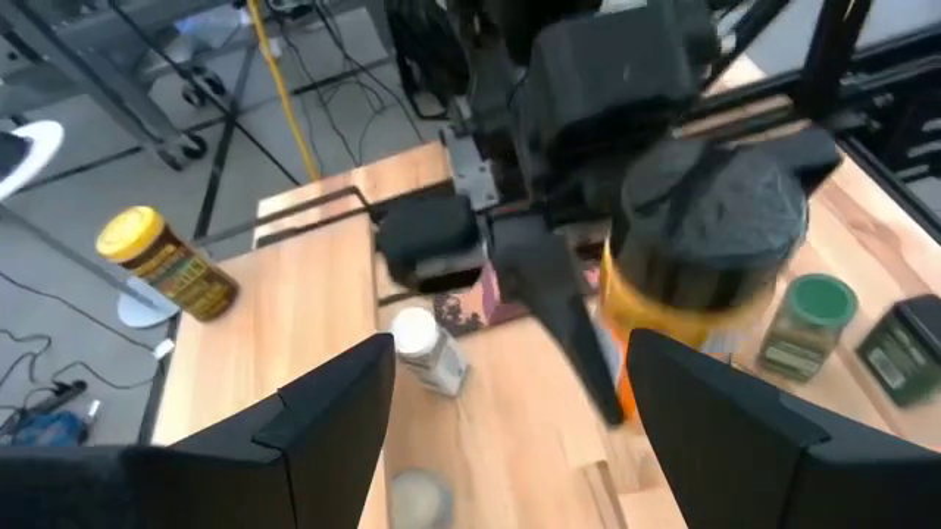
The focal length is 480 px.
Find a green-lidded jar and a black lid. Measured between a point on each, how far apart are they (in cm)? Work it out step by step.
Green-lidded jar: at (815, 315), depth ≈ 33.9 cm
Black lid: at (710, 218), depth ≈ 11.6 cm
Difference in the image plane ≈ 19.2 cm
Depth difference = 33.9 - 11.6 = 22.3 cm
Straight-line distance = √(difference in the image plane² + depth difference²) = √(19.2² + 22.3²) = 29.4 cm
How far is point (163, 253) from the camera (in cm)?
37.6
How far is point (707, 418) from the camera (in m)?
0.076
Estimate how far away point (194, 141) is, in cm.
237.4
